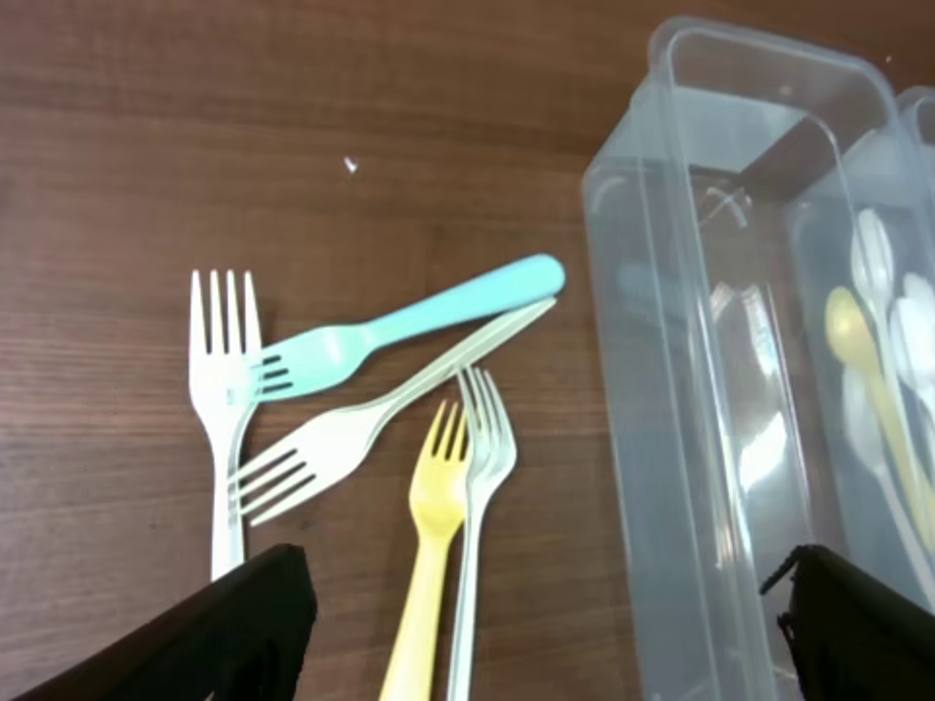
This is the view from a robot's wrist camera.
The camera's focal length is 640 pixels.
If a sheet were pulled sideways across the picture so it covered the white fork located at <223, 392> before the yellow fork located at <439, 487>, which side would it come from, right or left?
left
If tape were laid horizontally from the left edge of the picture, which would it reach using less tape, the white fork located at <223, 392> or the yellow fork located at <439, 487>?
the white fork
